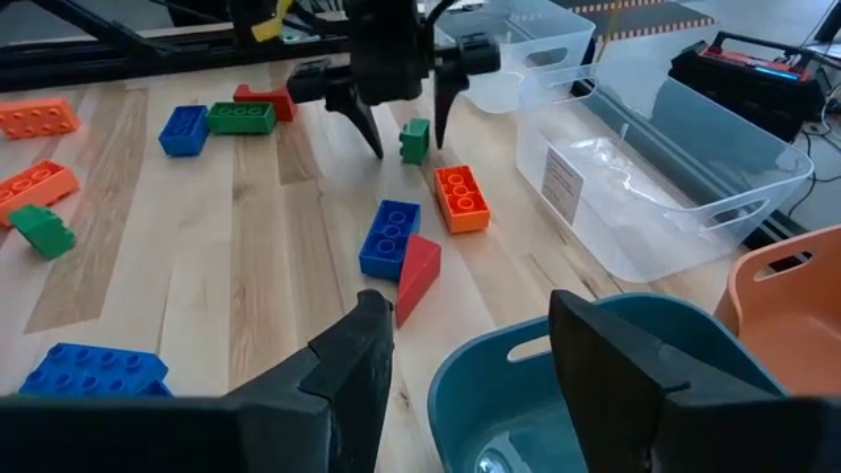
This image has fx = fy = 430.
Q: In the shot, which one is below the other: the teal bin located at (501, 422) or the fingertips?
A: the teal bin located at (501, 422)
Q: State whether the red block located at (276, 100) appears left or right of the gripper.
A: left
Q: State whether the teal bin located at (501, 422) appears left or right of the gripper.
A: right
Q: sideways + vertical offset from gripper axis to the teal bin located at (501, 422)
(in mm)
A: right 29 mm; down 121 mm
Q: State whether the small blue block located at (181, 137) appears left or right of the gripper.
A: left
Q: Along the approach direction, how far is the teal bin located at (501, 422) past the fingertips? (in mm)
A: 90 mm
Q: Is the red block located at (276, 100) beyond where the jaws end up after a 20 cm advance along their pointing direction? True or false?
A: true
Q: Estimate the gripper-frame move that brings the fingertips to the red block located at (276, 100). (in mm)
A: left 178 mm; up 35 mm; forward 396 mm
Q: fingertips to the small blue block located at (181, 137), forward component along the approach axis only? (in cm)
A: 32.9 cm
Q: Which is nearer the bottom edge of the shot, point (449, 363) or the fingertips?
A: point (449, 363)
